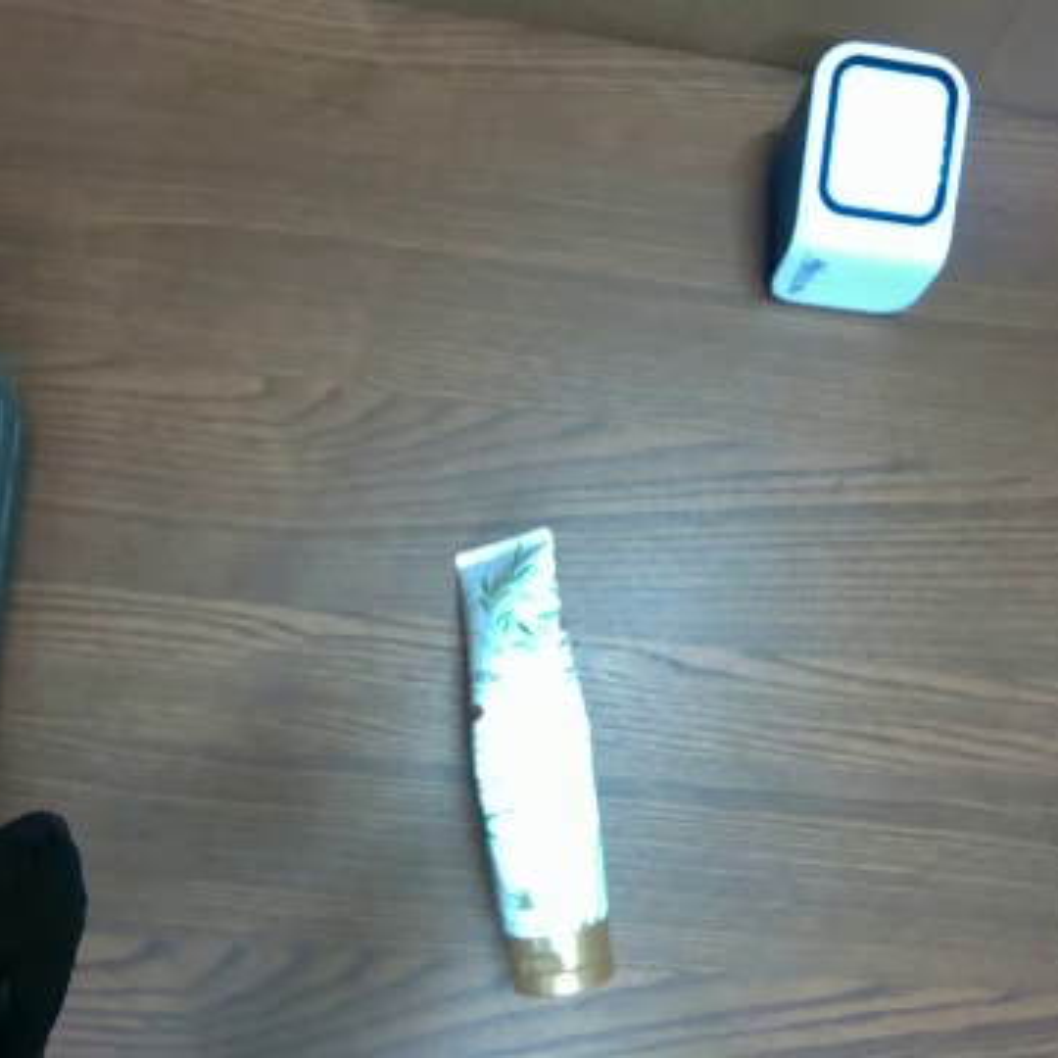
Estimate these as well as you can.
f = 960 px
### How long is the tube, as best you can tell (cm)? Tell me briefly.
Looks like 21.1 cm.

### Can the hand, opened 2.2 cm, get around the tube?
no

